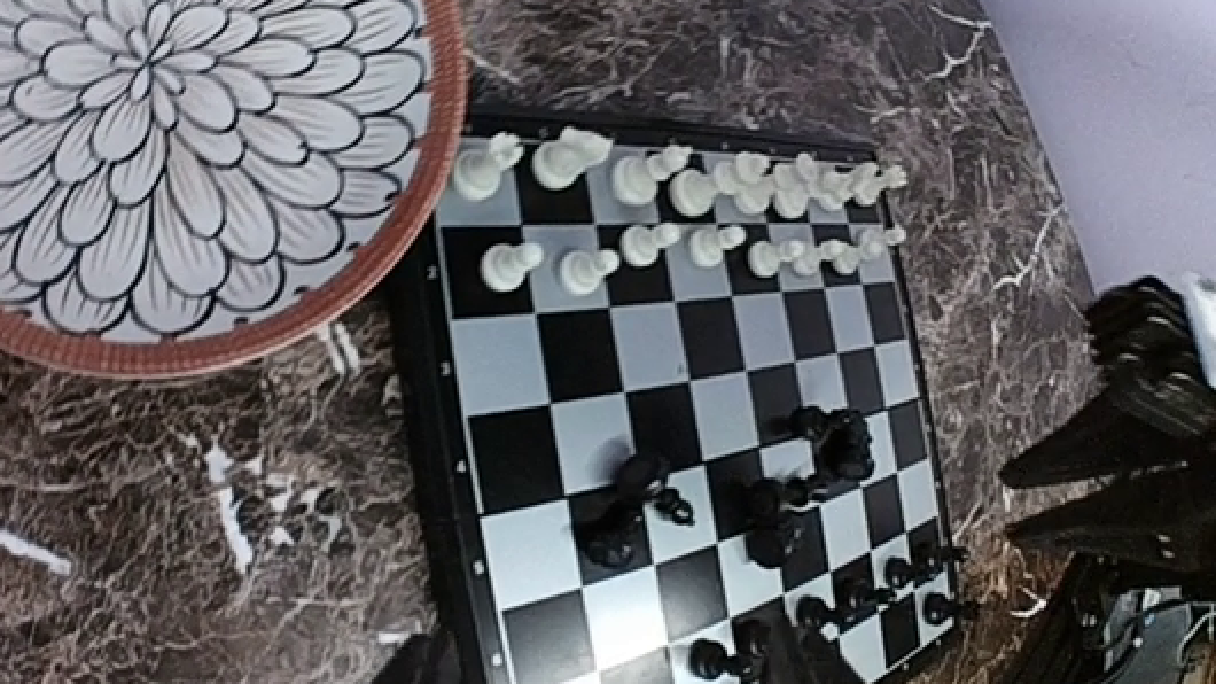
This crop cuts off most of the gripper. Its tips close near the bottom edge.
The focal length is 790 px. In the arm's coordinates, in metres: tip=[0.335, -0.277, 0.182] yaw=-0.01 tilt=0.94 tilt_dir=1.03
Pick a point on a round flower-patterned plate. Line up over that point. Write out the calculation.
Round flower-patterned plate: pixel (368, 274)
Where the gripper would land: (310, 579)
Error right in the picture: about 0.002 m
Error up in the picture: about 0.089 m
Picture right, in the arm's axes = (cos(yaw), sin(yaw)) = (cos(-0.01), sin(-0.01)) = (1.000, -0.010)
Picture up, in the arm's axes = (-sin(yaw), cos(yaw)) = (0.010, 1.000)
Move = error right * picture right + error up * picture up = 0.002 * (1.000, -0.010) + 0.089 * (0.010, 1.000) = (0.003, 0.089) m
Target = tip + move = (0.335, -0.277) + (0.003, 0.089) = (0.338, -0.188) m
Distance to move = sqrt(0.003^2 + 0.089^2) = 0.089 m
Lined up before moving (within 0.02 m)? 0.089 >= 0.02, so no
